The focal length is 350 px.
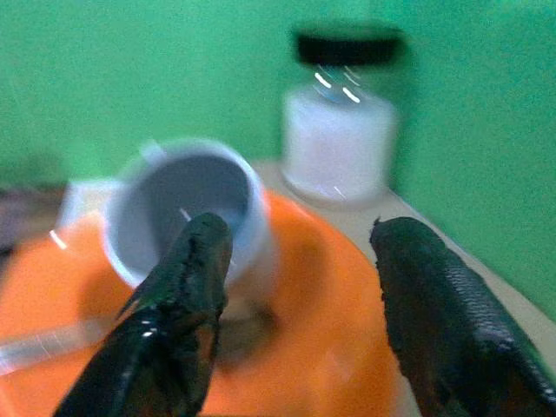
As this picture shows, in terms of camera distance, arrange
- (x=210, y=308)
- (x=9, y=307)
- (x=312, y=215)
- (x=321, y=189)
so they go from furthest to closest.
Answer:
1. (x=321, y=189)
2. (x=312, y=215)
3. (x=9, y=307)
4. (x=210, y=308)

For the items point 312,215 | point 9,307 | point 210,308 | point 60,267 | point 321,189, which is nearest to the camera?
point 210,308

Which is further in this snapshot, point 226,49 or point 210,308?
point 226,49

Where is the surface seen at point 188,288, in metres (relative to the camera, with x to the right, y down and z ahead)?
(-0.017, 0.016, 0.067)

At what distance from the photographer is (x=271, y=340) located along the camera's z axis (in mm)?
198

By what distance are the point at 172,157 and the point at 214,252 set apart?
4.92 inches

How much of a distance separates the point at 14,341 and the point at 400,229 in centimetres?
18.4

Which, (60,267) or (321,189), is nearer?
(60,267)

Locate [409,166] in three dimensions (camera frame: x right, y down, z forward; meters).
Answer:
(0.130, -0.037, 0.346)

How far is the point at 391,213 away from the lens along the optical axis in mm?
341

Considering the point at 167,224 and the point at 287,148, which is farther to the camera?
the point at 287,148

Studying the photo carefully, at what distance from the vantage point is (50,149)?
385mm

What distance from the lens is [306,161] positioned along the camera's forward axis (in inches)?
13.47

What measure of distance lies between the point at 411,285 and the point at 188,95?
1.147 ft

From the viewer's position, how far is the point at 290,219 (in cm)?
24.9

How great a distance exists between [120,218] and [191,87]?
227 mm

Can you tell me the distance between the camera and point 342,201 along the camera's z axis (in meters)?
0.34

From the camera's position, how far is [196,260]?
0.247ft

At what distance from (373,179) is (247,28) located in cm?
19.5

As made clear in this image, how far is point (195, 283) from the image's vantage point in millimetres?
69

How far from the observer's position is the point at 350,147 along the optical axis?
31.2cm

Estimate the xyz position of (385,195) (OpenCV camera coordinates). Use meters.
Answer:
(0.108, -0.008, 0.355)

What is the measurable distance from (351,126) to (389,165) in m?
0.06
